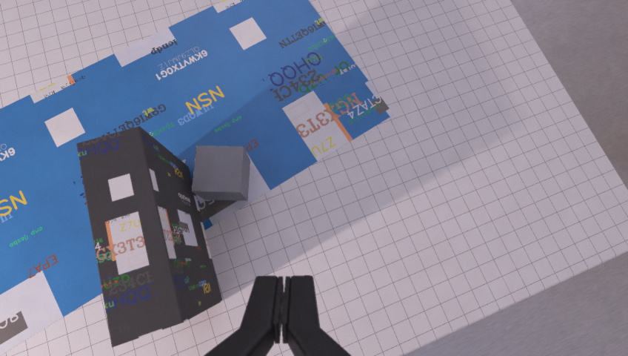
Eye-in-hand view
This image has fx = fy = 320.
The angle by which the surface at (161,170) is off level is 90 deg.
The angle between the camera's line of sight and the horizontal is 76 deg.
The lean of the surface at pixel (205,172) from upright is 90 deg.
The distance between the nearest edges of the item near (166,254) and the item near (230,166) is 7mm.
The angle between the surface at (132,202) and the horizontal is 0 deg.
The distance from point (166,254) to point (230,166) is 96mm.
